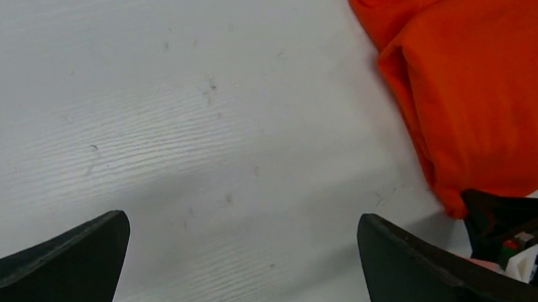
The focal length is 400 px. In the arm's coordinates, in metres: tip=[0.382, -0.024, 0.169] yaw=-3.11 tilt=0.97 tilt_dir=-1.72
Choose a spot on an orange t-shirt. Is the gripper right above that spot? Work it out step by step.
Orange t-shirt: pixel (484, 68)
Spot straight below the gripper: (197, 210)
Gap right in the image ≈ 0.233 m
Gap up in the image ≈ 0.120 m
Image right, in the arm's axes = (cos(yaw), sin(yaw)) = (cos(-3.11), sin(-3.11)) = (-1.000, -0.032)
Image up, in the arm's axes = (-sin(yaw), cos(yaw)) = (0.032, -1.000)
Move = gap right · image right + gap up · image up = 0.233 · (-1.000, -0.032) + 0.120 · (0.032, -1.000) = (-0.229, -0.127) m
Target = tip + move = (0.382, -0.024) + (-0.229, -0.127) = (0.153, -0.151) m
Distance to move = √((-0.229)² + (-0.127)²) = 0.262 m
Lined up (within 0.02 m)? 0.262 ≥ 0.02, so no
